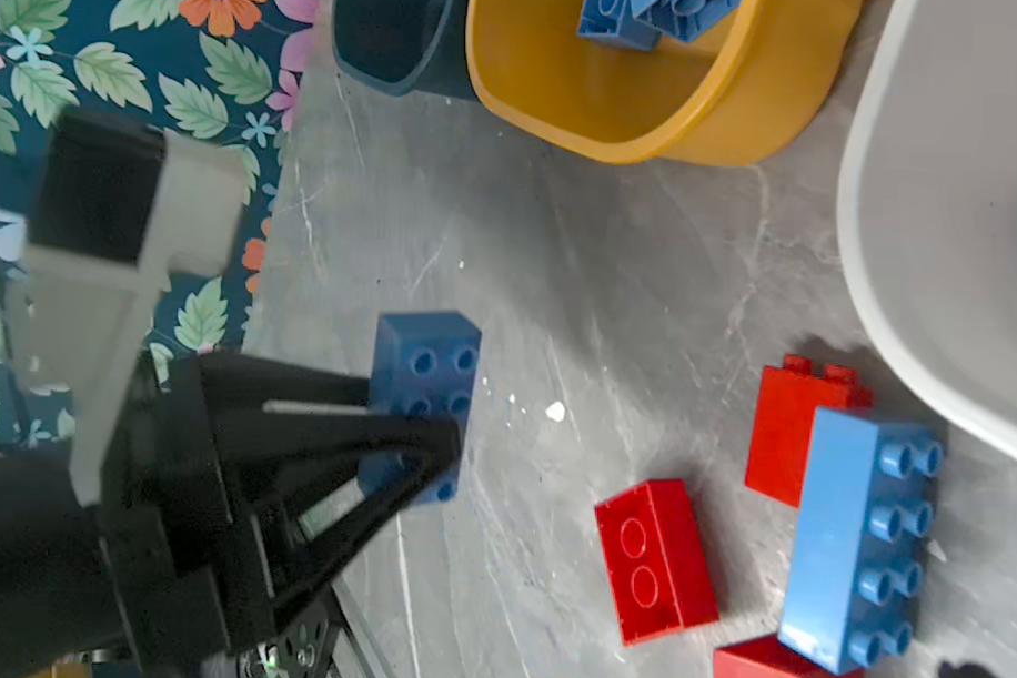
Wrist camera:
<question>How far should the jaws open to grab the light blue lego at x=868, y=463 in centimeters? Reply in plain English.</question>
<answer>Somewhere near 3.4 centimeters.</answer>
<question>From this vantage point, how far off is the light blue lego at x=868, y=463 in centimeters? Reply in plain English.</question>
<answer>Depth: 20.0 centimeters.</answer>
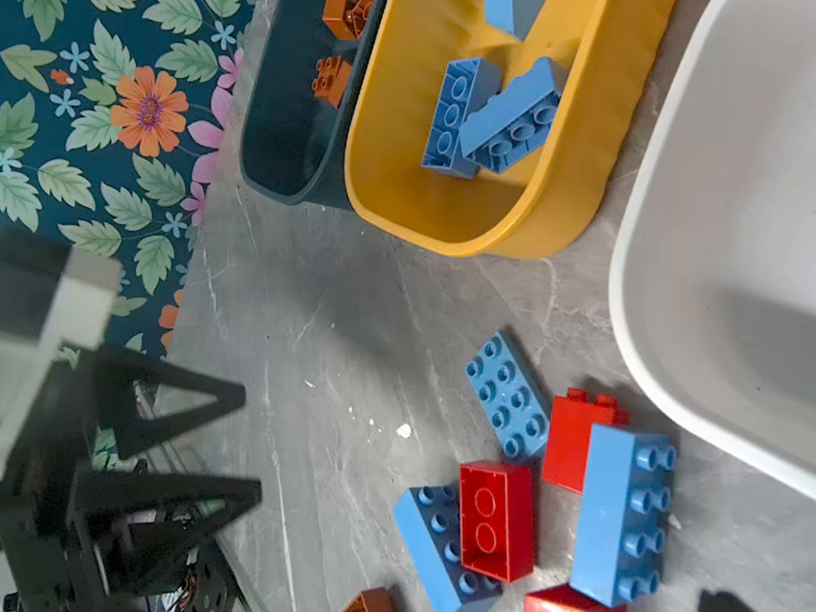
<question>From this vantage point, how far off is the yellow tub in centimeters? Reply in plain English.</question>
<answer>Depth: 23.5 centimeters.</answer>
